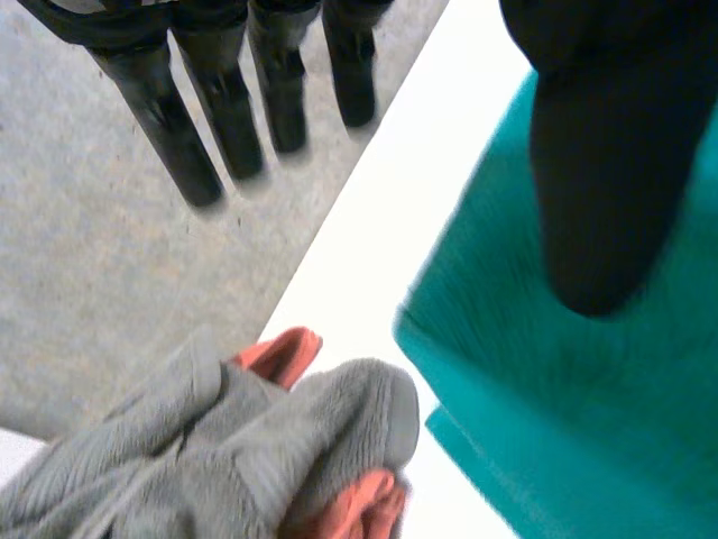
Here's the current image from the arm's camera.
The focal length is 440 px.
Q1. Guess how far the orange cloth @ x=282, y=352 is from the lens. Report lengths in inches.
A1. 15.2 inches

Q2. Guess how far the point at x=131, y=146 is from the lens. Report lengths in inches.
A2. 20.9 inches

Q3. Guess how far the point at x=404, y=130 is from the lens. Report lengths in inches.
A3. 18.9 inches

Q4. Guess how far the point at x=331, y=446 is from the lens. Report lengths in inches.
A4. 7.8 inches

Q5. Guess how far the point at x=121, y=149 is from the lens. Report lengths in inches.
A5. 20.7 inches

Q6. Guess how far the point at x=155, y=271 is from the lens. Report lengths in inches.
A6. 22.1 inches

